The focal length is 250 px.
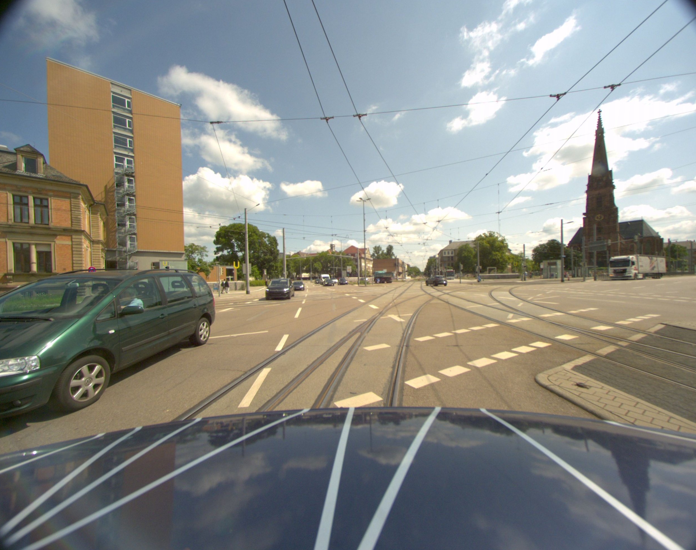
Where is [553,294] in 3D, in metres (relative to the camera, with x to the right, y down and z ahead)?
(16.26, 1.52, 19.84)

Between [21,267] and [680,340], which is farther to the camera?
[21,267]

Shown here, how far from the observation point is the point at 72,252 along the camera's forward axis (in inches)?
957

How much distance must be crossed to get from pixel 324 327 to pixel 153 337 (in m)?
5.02

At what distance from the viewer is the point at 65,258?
24.0 m

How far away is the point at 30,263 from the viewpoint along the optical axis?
1043 inches

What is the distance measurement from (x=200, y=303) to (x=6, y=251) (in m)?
29.8

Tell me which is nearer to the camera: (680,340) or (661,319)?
(680,340)

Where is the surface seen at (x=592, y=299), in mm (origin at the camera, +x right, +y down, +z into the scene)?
(15183, 1532, 15487)

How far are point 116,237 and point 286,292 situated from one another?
156ft

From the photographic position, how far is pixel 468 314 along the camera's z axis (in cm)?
1118

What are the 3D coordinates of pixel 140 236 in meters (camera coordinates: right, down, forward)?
(-39.29, -7.25, 49.30)

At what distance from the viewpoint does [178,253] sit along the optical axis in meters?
53.4

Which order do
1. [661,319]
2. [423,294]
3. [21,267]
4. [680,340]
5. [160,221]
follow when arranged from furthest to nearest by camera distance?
[160,221]
[21,267]
[423,294]
[661,319]
[680,340]

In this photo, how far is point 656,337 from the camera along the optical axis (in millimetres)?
6433

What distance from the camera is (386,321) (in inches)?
383

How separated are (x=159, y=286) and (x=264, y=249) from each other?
77.7 metres

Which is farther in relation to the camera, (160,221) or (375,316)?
(160,221)

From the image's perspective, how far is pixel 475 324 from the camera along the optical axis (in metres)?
8.75

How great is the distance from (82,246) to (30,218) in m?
3.84

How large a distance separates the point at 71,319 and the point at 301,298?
55.1 ft

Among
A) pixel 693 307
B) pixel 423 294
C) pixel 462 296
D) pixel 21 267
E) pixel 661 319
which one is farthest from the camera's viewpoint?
pixel 21 267

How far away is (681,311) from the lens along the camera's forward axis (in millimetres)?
10549
